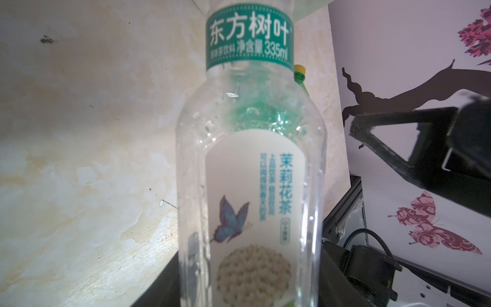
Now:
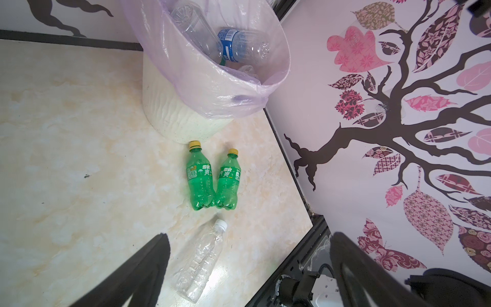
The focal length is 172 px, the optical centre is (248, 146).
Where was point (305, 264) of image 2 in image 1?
[340, 226]
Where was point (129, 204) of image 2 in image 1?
[140, 120]
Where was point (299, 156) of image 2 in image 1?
[355, 103]
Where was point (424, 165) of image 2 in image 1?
out of view
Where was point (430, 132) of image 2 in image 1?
out of view
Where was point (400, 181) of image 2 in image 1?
out of view
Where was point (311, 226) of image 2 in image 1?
[350, 186]
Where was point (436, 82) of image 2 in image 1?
out of view
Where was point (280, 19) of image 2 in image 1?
out of view
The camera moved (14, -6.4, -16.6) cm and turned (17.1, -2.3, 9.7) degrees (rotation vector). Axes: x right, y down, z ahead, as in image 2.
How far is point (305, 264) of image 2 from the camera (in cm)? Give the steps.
In image 1: (340, 226)
Lens distortion: small, but non-square pixels can throw off triangulation
Estimated depth ≈ 57.8 cm
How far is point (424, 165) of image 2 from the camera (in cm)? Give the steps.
In image 1: out of view, so can't triangulate
Estimated depth ≈ 44.9 cm
